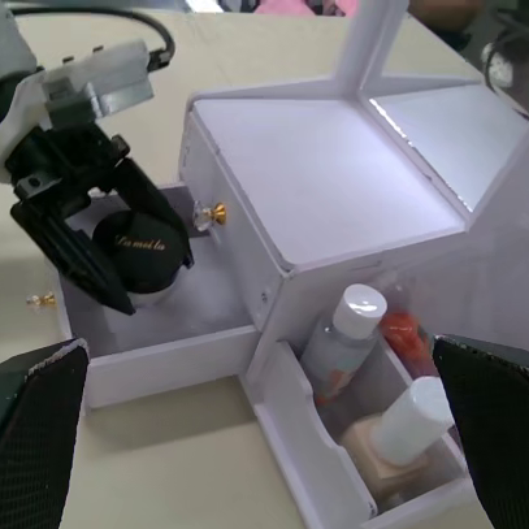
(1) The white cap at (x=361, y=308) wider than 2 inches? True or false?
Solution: false
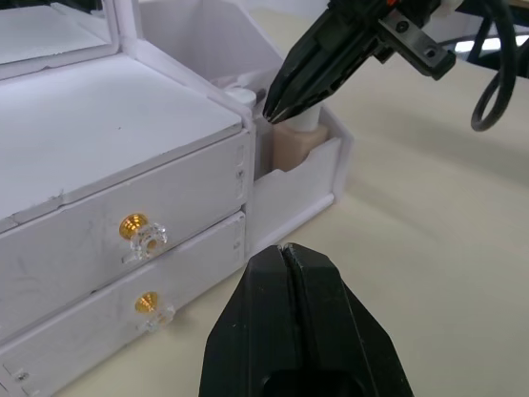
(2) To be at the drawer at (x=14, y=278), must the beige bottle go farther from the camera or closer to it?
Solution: closer
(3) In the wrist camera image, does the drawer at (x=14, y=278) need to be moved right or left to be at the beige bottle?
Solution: right
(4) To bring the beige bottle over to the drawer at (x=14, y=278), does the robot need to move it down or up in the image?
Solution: down
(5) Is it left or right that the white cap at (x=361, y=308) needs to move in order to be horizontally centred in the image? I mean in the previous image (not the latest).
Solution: left
